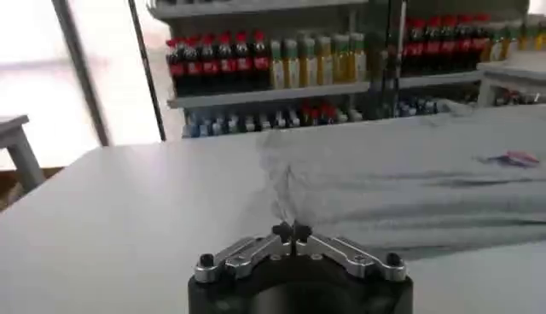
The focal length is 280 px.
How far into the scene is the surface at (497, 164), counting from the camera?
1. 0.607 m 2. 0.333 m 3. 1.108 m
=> 2
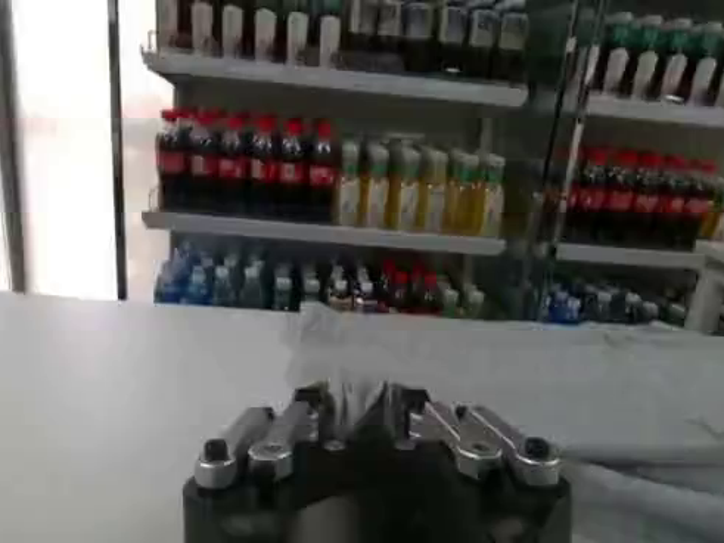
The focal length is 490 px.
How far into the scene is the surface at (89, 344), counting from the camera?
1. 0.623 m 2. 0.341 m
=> 2
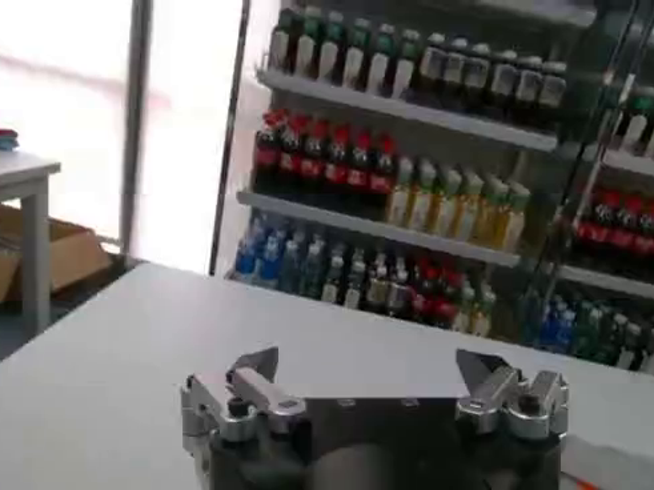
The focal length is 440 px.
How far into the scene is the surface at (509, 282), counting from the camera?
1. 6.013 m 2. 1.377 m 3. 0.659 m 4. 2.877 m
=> 2
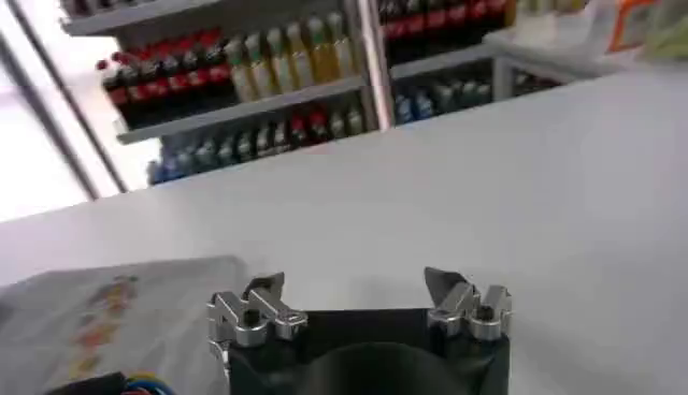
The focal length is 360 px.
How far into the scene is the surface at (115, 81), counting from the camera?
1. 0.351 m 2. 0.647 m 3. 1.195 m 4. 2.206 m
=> 3
